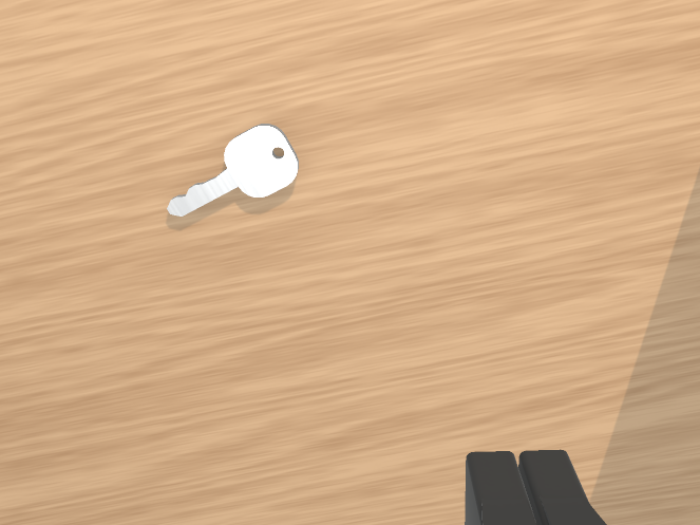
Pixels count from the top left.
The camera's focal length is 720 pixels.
[INFO] camera range to the spot at pixel (136, 67): 9.2in
[INFO] Euclidean distance the spot at pixel (136, 67) to the key @ (245, 169): 1.9in
[INFO] the key @ (245, 169) observed depth: 9.5in
[INFO] the spot at pixel (302, 88) z-depth: 9.2in
[INFO] the spot at pixel (339, 298) distance from lens: 10.3in
